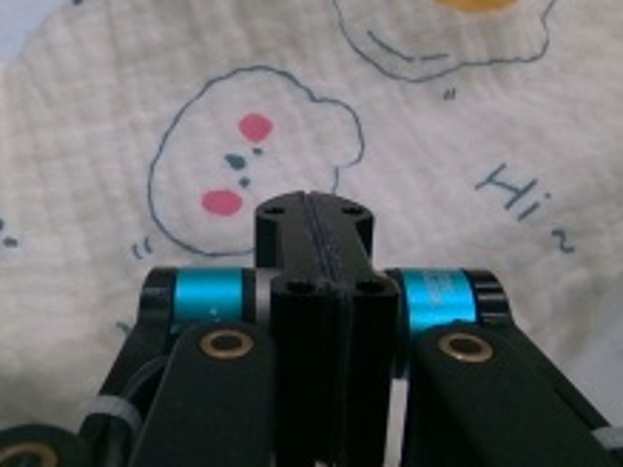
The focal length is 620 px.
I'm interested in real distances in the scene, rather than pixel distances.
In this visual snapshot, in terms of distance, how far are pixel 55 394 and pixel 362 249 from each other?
0.065 metres

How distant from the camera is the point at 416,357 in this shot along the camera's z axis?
0.074 meters

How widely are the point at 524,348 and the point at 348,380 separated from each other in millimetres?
22

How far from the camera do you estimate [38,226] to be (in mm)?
139

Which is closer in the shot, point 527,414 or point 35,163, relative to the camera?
point 527,414

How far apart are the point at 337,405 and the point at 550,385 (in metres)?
0.027

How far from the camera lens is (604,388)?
0.587 ft

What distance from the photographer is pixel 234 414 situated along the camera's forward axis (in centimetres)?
6.0

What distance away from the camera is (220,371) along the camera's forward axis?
0.217ft

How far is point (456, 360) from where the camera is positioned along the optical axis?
72 mm

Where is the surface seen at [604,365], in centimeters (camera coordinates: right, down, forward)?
(8.2, 3.7, 18.3)

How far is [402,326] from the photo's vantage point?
0.272 ft

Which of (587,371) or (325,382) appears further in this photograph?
(587,371)

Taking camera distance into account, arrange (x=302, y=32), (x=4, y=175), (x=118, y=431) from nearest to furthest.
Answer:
(x=118, y=431) < (x=4, y=175) < (x=302, y=32)

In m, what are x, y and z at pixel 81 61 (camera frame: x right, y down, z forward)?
(-0.067, -0.050, 0.172)

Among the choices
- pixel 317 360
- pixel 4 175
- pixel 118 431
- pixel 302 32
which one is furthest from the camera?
pixel 302 32

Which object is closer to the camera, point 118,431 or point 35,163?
point 118,431

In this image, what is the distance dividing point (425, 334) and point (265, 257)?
3.7 centimetres

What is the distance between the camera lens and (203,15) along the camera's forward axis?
6.96 inches

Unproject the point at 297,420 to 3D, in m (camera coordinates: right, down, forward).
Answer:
(-0.002, 0.024, 0.082)

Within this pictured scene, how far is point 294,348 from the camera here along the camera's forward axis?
0.080 metres
